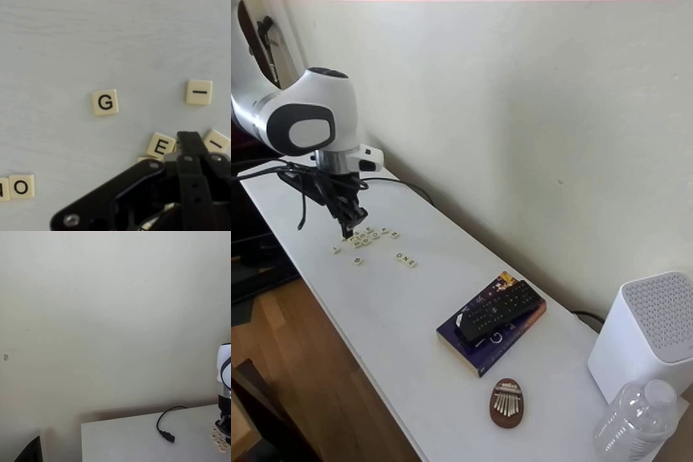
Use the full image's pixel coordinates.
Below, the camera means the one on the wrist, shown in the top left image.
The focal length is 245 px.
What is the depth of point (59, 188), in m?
0.201
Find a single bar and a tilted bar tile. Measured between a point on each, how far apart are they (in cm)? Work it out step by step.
Single bar: at (199, 92), depth ≈ 18.8 cm
Tilted bar tile: at (217, 141), depth ≈ 19.4 cm
Difference across the image ≈ 4.1 cm
Depth difference = 19.4 − 18.8 = 0.6 cm
Total distance = √(difference across the image² + depth difference²) = √(4.1² + 0.6²) = 4.1 cm
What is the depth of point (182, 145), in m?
0.148
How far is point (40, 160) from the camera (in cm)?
19.7
